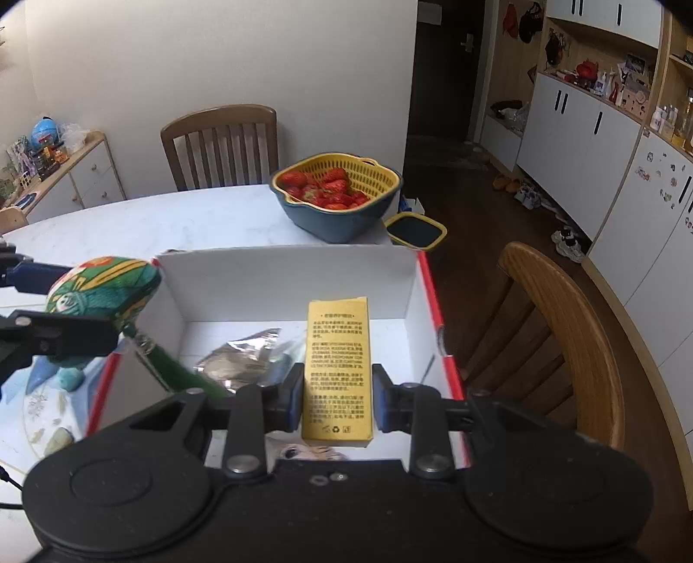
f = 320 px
The blue bowl at pixel <338, 195> or the silver foil packet at pixel <246, 359>: which one is farther away from the camera? -> The blue bowl
Using depth, how far is the silver foil packet at pixel <246, 359> from the blue bowl at pixel <338, 195>? -> Approximately 28.1 cm
How far back from the lens is the surface at <309, 407>? -> Approximately 12.7 cm
i need the depth for the pouch at pixel <108, 285> -> Approximately 12.8 cm
Along the viewing direction, how far away is the surface at <297, 26>? -> Approximately 85.2 cm
Which would the camera see as farther away: the surface at <115, 224> or the small yellow-rimmed lid at pixel <415, 231>? -> The small yellow-rimmed lid at pixel <415, 231>
Is the surface at <523, 261> nearer the camera than the surface at <569, 158>, or is it the reverse? -> The surface at <523, 261>
